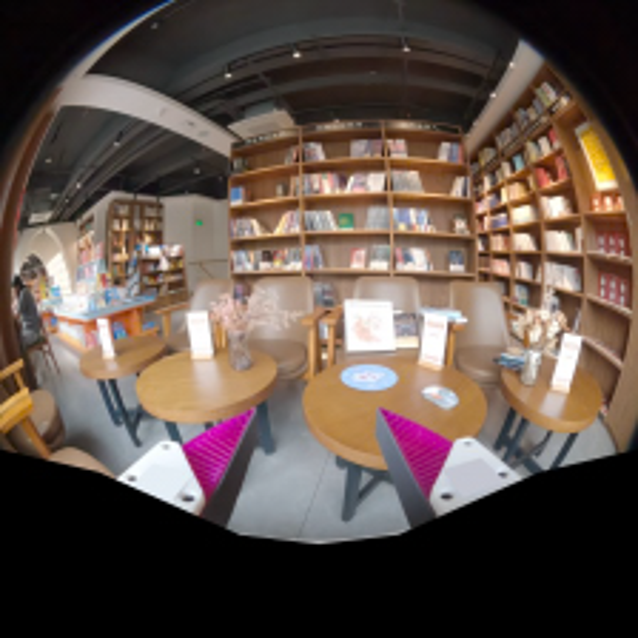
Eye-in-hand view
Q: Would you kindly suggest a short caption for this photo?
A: Gripper facing a bookshop seating area
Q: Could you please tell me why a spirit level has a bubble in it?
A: The bubble rises to the highest point of the liquid-filled tube, so it sits in the centre when the surface is level.
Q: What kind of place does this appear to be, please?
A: It looks like the seating area of a bookshop or library.
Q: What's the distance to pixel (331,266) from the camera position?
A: The camera is 2.69 m from pixel (331,266).
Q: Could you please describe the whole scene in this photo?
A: Several round wooden tables with dark legs stand in front of tall wooden shelves filled with books, with cushioned chairs around them. The tables hold upright white cards, vases of dried-looking flowers and a few flat round items. Two gripper fingers with bright magenta inner surfaces reach in from the bottom.
